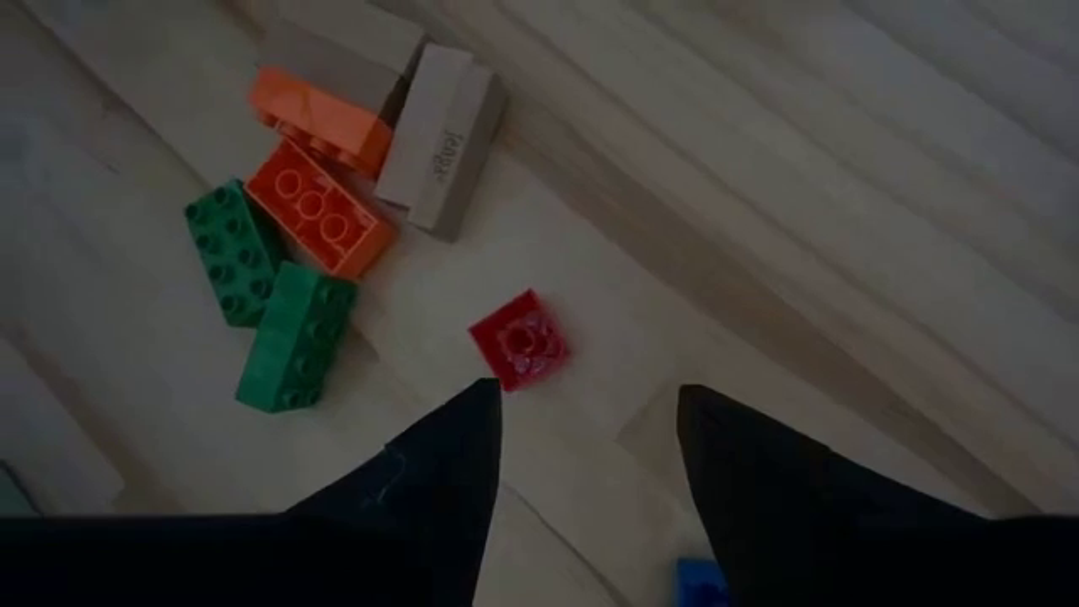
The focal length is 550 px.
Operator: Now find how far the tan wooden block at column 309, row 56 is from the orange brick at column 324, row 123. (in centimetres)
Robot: I'd say 5.0 cm.
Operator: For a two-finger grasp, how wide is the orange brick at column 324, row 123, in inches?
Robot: That'd be about 1.0 in.
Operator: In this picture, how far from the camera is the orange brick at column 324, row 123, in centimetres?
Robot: 23.9 cm, roughly.
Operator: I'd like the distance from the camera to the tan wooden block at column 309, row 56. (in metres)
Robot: 0.262 m from the camera.
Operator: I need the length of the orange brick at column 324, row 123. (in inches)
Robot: My estimate is 2.6 in.
